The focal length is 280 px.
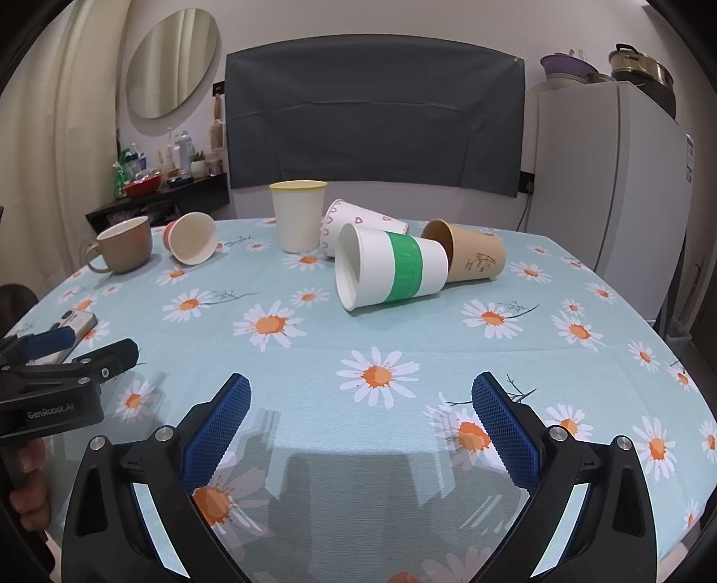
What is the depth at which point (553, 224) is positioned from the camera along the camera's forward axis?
0.774 meters

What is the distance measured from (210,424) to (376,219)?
0.269m

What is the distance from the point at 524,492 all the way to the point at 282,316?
0.738 ft

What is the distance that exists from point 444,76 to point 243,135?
790 mm

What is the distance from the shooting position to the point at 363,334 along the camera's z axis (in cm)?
21.9

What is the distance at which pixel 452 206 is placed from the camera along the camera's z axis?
3.184 feet

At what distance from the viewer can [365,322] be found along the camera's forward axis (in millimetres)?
233

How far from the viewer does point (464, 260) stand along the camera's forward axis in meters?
0.258

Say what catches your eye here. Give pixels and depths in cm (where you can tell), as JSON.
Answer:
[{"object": "heart-print cup", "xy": [358, 221]}, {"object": "yellow-rimmed white cup", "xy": [297, 215], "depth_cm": 32.8}, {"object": "orange-banded cup", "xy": [193, 242], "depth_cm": 33.3}, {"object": "brown paper cup", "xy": [466, 255], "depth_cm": 25.6}, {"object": "green-banded cup", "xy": [390, 271], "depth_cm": 21.9}, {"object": "tan mug", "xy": [123, 244], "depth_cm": 29.0}]

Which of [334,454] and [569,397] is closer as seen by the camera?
[334,454]

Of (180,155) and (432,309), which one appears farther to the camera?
(180,155)

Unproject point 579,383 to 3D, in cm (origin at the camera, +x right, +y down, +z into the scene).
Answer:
(17.8, 6.8, 15.9)

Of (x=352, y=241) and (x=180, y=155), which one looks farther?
(x=180, y=155)

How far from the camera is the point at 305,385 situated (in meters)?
0.172

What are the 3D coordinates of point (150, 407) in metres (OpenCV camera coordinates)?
(-0.143, 0.076, 0.139)

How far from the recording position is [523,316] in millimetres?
240

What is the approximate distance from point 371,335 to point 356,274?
0.076 metres

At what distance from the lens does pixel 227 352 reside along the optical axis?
19.4cm
